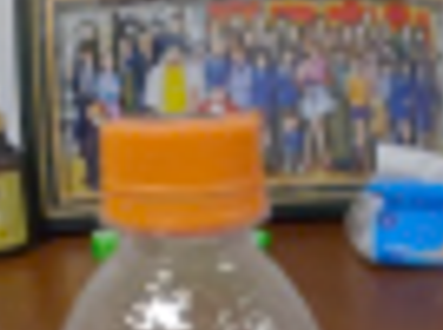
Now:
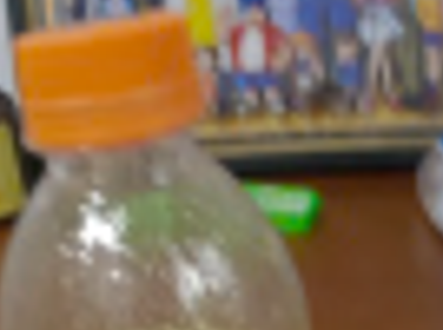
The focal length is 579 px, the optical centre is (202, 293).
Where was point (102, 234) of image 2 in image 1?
moved
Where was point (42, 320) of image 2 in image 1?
moved
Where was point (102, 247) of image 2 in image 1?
moved
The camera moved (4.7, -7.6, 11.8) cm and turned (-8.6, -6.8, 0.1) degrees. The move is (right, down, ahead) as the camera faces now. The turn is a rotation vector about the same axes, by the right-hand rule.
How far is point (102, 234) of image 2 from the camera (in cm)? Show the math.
Same point in image 1: it moved, so can't triangulate
Depth ≈ 9.7 cm
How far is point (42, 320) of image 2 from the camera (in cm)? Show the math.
Same point in image 1: it moved, so can't triangulate
Depth ≈ 10.1 cm
